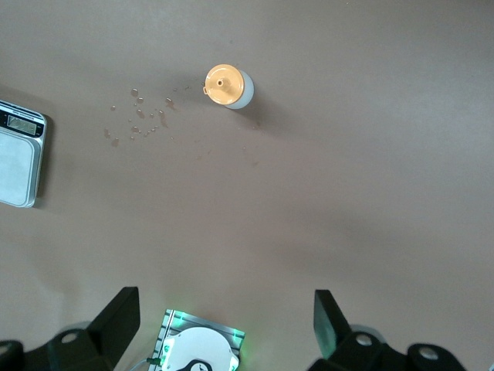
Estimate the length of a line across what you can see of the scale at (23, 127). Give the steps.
Physical size ≈ 19.9 cm
Opposite edges: (23, 107), (23, 207)
Size in the image = 207 - 107 = 100 px
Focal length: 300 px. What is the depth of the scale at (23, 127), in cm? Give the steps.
Distance from the camera = focal length * physical size / size in the image = 300 * 19.9 / 100 = 59.7 cm
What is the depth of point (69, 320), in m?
0.720
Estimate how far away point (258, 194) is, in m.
0.615
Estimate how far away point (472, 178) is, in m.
0.588
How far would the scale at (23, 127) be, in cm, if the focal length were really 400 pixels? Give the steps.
Distance from the camera = focal length * physical size / size in the image = 400 * 19.9 / 100 = 79.6 cm
